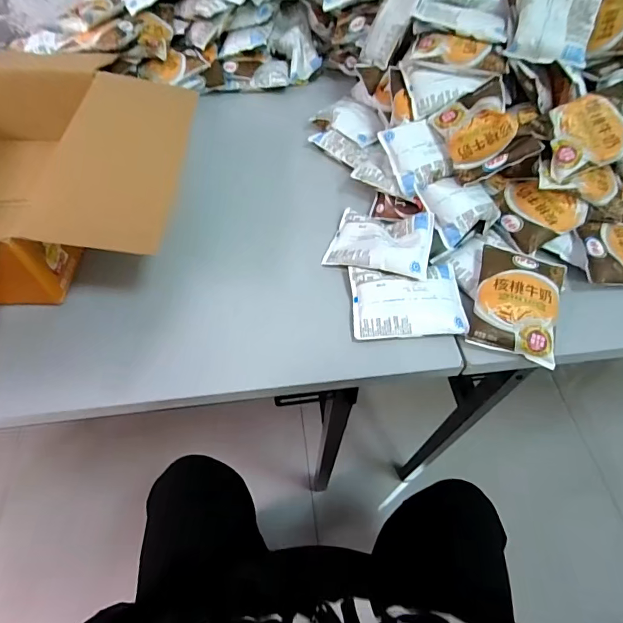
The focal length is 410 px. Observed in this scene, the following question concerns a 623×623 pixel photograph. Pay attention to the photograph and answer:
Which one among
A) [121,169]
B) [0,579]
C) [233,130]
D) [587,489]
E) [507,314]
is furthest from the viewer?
[587,489]

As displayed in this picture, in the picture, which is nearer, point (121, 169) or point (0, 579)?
point (121, 169)

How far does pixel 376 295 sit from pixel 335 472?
77.8cm

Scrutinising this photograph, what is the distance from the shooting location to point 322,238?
54.6cm

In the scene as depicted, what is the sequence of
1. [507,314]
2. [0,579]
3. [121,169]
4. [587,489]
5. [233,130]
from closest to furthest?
[507,314] < [121,169] < [233,130] < [0,579] < [587,489]

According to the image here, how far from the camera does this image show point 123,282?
50.6 cm

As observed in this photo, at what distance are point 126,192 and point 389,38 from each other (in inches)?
16.99

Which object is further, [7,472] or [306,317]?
[7,472]

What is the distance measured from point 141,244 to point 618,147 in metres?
0.588

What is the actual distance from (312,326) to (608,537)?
3.621 feet

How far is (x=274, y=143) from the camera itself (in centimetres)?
65.4

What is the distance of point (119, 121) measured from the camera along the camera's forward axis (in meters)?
0.490

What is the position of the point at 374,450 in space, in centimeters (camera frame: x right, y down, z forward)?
(17.8, 38.9, 114.4)

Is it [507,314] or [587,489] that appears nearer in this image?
[507,314]

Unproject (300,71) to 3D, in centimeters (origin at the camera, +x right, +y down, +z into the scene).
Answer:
(-2.1, -43.1, 73.3)

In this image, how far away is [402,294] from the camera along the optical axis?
468mm

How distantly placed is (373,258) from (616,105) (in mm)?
346

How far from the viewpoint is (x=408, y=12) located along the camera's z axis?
0.573 m

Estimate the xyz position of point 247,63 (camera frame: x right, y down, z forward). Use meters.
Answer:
(-0.112, -0.436, 0.716)

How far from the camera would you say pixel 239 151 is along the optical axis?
0.632 metres

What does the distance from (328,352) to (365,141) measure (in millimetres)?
337

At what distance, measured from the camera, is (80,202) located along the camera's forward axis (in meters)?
0.487

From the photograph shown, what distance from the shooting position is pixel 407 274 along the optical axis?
48.4 cm
